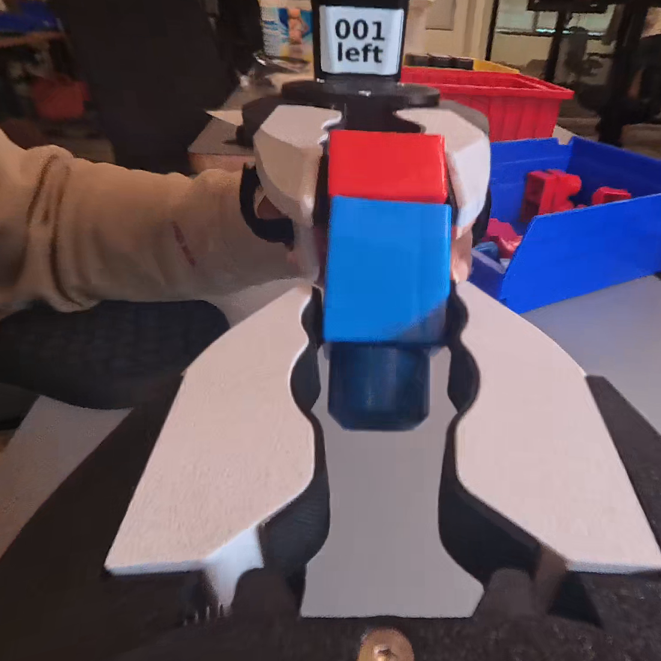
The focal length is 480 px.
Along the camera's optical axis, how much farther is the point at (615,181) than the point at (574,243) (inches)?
6.4
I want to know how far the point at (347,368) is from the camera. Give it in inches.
4.7
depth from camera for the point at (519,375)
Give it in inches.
3.6
